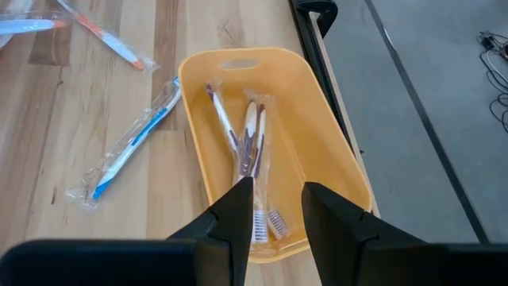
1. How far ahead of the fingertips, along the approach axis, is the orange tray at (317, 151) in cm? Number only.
17.4
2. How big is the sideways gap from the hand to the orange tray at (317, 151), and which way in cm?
right 6.1
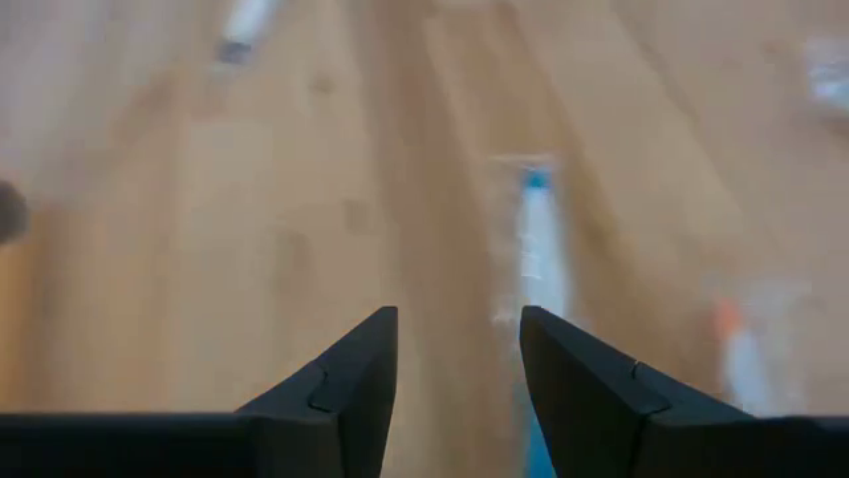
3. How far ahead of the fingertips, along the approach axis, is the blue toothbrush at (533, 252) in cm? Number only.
4.9
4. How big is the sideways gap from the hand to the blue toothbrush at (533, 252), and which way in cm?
right 2.8
